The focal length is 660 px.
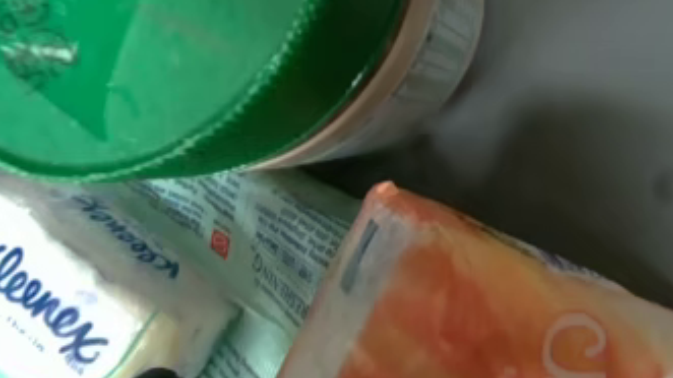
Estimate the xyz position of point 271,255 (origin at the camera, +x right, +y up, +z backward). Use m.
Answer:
(-0.012, -0.013, -0.132)

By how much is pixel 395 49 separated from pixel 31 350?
3.24 inches

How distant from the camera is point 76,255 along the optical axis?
4.88 inches

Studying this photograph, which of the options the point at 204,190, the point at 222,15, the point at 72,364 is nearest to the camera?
the point at 222,15

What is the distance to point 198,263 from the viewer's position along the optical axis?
142 mm

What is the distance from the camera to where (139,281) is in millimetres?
126

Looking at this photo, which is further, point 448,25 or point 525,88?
point 525,88

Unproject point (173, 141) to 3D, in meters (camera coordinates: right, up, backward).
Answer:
(-0.017, 0.005, -0.074)

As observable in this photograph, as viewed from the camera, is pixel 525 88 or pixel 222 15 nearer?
pixel 222 15

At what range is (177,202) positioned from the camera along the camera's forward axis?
0.146 meters

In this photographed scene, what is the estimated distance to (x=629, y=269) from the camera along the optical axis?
0.134m

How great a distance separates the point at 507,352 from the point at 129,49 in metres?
0.065

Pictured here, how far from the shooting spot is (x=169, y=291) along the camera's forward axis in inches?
5.05

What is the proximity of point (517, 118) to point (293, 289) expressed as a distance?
59 mm

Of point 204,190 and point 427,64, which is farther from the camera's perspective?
point 204,190

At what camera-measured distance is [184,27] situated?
0.237 feet

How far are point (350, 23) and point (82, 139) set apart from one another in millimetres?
32

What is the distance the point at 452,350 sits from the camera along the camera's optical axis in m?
0.096

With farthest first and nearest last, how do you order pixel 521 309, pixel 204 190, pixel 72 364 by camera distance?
pixel 204 190, pixel 72 364, pixel 521 309

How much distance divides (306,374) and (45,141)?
5.1 centimetres

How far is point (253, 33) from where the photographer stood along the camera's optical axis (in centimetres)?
6.9

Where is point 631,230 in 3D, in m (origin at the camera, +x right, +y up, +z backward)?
(0.063, -0.009, -0.133)

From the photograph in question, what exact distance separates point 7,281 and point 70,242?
0.038ft
